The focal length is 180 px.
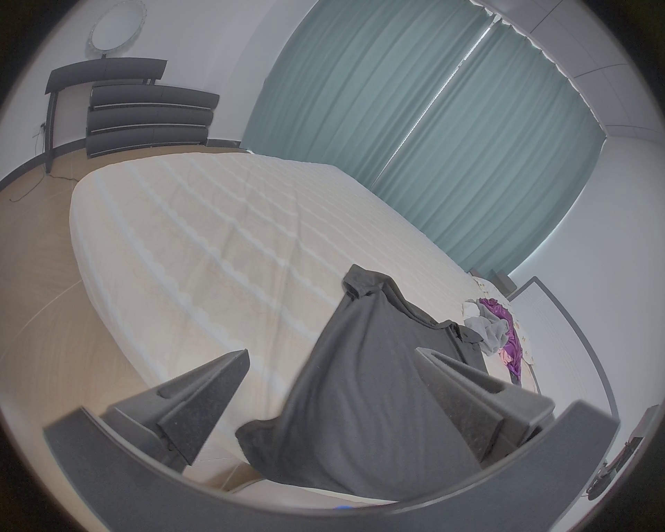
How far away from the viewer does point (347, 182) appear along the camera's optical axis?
42.63 inches

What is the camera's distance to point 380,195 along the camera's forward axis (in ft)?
5.18

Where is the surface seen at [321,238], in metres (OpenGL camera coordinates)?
(-0.023, 0.065, -0.413)

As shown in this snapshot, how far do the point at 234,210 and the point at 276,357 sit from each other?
280 mm

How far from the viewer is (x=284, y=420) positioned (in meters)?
0.12

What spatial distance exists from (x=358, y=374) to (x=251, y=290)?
18.3cm

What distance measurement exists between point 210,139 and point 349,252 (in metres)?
2.13

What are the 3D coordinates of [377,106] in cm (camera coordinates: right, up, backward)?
(39.9, 139.1, -122.0)

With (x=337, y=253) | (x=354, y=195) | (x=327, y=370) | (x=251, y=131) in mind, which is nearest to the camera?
(x=327, y=370)

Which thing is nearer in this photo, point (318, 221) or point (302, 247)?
point (302, 247)

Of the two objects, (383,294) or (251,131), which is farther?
(251,131)

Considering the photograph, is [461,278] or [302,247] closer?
[302,247]

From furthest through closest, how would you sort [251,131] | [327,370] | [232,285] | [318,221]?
1. [251,131]
2. [318,221]
3. [232,285]
4. [327,370]

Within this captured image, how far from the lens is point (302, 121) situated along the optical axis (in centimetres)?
148.9

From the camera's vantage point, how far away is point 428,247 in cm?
103.8

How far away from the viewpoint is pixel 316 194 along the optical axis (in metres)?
0.61

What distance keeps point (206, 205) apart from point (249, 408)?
12.92 inches

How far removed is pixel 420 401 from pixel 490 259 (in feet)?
6.42

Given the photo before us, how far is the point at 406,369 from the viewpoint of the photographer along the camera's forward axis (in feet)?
0.87

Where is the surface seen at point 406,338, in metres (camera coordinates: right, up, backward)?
(0.144, -0.141, -0.317)

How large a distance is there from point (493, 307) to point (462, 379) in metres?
0.84

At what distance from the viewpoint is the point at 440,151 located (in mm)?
1218

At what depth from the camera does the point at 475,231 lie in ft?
4.56
